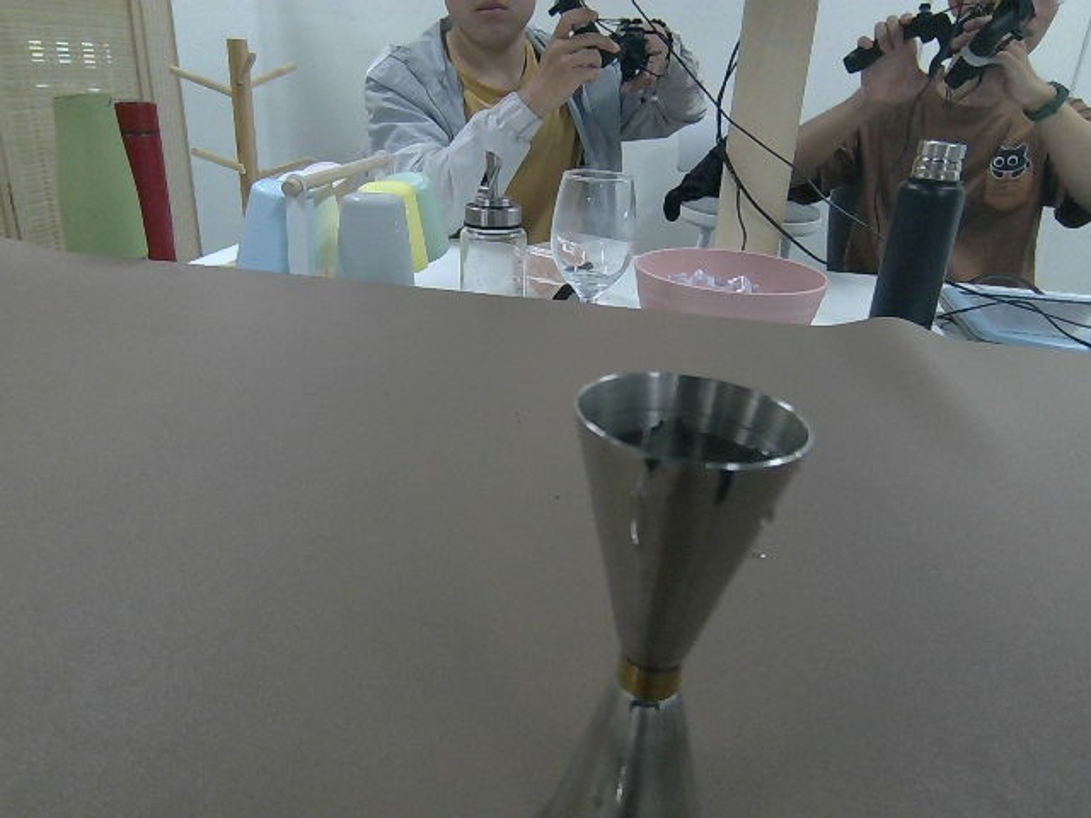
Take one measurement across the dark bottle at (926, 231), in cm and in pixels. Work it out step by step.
Real size ≈ 6.6 cm
Edge pixels: (892, 223), (953, 238)
Apparent size = √((953 - 892)² + (238 - 223)²) = 63 px
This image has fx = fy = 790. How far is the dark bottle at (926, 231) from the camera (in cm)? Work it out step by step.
Distance from the camera = focal length · real size / apparent size = 790 · 6.6 / 63 = 82.8 cm
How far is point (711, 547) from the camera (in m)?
0.15
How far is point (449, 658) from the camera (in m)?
0.26
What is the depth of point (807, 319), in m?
0.77
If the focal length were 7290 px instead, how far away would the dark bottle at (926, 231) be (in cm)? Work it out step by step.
Distance from the camera = focal length · real size / apparent size = 7290 · 6.6 / 63 = 763.7 cm
